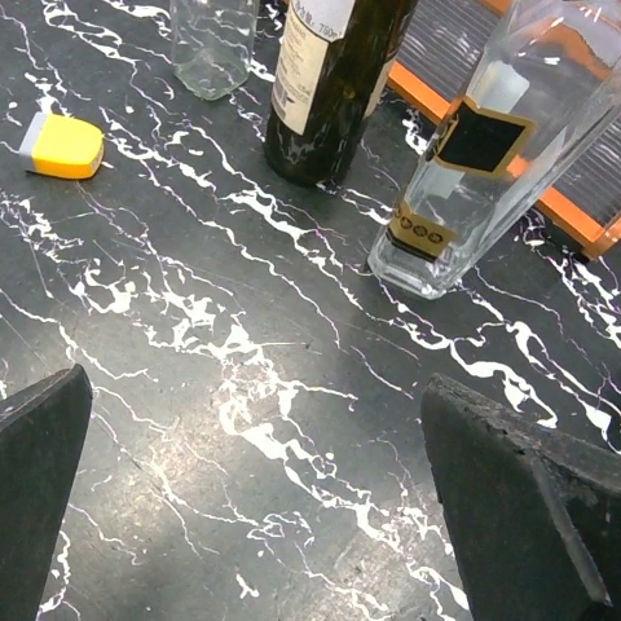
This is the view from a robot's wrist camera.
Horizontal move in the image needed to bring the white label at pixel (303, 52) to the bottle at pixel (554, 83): right.
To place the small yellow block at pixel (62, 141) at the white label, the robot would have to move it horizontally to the right in the image.
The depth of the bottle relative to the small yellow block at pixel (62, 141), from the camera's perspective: closer.
